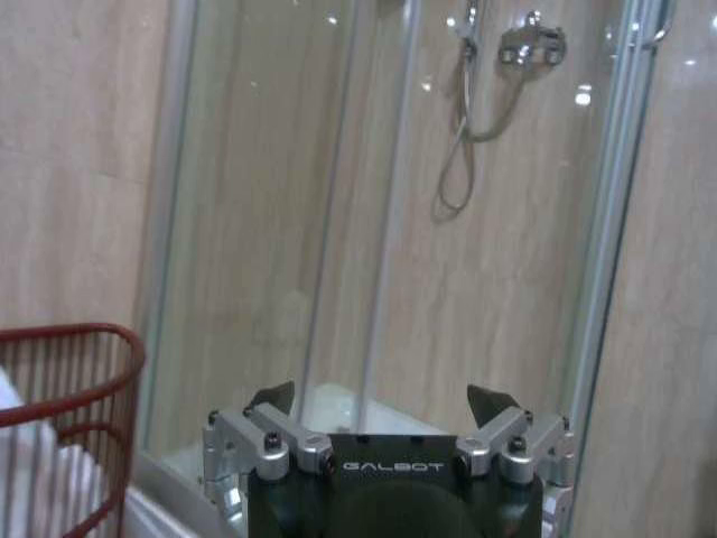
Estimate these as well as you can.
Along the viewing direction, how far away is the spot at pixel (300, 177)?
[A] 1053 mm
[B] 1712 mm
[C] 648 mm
C
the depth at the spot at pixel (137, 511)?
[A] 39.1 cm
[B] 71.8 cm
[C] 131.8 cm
B
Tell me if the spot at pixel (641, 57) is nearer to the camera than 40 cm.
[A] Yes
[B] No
B
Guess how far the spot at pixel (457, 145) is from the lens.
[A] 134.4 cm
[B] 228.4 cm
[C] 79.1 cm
A
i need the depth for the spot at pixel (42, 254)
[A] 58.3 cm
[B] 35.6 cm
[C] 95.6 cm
A
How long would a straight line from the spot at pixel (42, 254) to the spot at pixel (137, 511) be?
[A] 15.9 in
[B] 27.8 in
A
